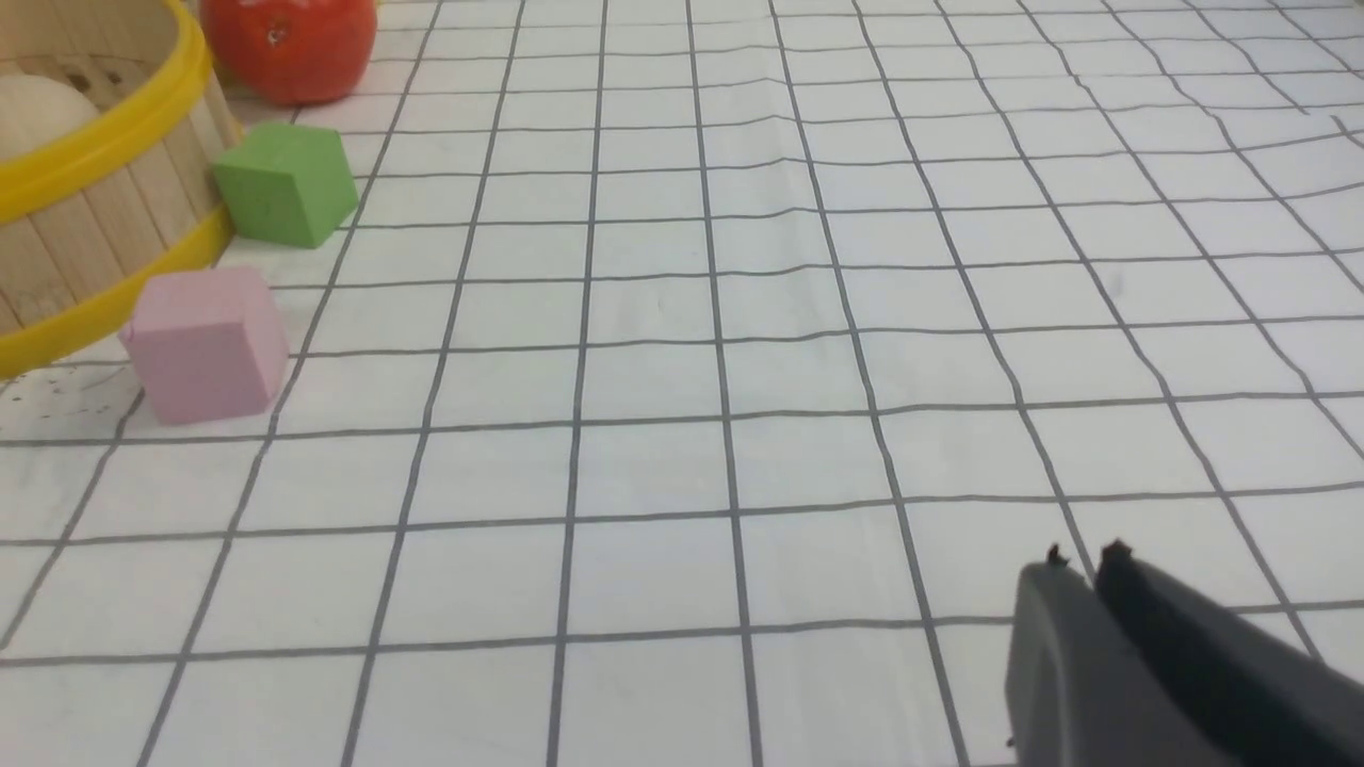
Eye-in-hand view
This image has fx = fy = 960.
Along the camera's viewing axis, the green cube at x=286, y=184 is 36.8 cm out.
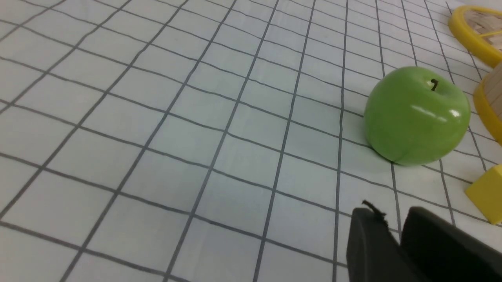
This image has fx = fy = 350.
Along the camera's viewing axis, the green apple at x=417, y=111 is 26.1 cm out.
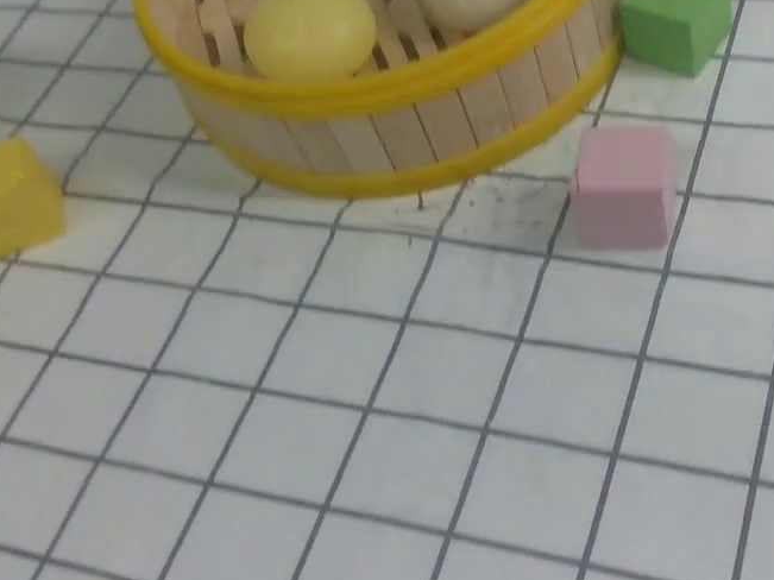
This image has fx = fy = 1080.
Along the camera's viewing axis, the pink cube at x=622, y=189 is 40.2 cm out.
